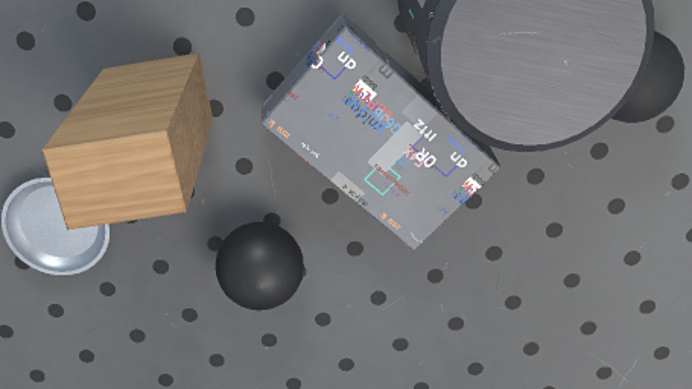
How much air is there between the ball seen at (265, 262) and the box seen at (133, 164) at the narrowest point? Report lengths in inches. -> 1.9
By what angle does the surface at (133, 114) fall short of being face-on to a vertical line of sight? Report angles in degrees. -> 90
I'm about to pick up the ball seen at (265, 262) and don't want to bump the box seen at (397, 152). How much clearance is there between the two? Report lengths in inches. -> 1.4
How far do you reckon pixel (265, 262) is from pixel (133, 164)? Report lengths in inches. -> 4.3
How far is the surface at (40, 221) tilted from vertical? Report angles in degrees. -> 90
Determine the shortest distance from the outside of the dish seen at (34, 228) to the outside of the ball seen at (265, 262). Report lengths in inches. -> 2.1
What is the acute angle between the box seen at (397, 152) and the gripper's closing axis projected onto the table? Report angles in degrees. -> 41
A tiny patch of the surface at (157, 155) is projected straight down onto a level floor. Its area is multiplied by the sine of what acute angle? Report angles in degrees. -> 90
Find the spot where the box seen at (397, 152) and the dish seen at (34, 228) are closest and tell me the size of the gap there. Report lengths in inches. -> 3.6
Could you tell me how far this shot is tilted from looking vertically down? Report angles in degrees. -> 23
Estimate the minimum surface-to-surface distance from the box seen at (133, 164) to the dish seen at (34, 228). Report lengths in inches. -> 1.2
